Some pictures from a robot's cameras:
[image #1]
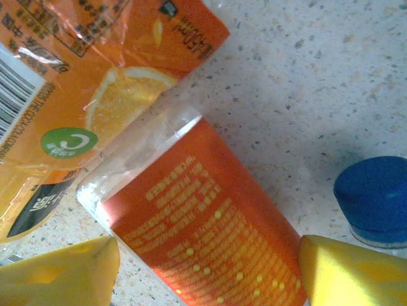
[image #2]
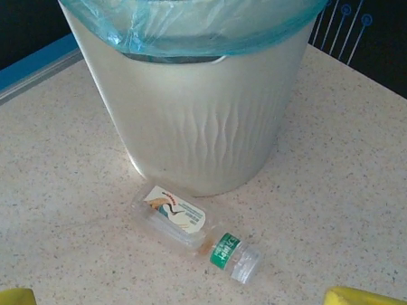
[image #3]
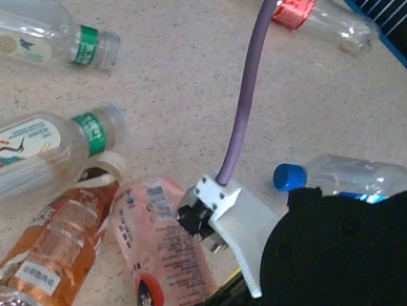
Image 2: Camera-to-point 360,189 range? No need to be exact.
492 mm.
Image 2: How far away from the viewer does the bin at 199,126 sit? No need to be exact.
About 349 mm.
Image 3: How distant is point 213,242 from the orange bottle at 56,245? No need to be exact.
~116 mm
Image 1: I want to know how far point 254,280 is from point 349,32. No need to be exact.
Close to 106 mm.
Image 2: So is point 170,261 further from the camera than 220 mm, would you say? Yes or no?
Yes
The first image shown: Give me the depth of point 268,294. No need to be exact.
About 80 mm.
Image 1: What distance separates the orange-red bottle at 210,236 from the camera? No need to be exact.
The depth is 73 mm.
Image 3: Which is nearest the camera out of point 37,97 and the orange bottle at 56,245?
Pretty sure it's the orange bottle at 56,245.
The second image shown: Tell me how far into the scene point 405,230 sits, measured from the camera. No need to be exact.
457 mm from the camera.
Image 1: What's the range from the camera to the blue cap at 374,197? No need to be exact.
That's 90 mm.
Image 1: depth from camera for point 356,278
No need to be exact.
Looks like 61 mm.
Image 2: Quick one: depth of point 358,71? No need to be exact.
Roughly 627 mm from the viewpoint.
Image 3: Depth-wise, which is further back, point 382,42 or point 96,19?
Point 382,42 sits farther back.
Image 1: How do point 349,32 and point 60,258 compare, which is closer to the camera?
Looks like point 60,258.
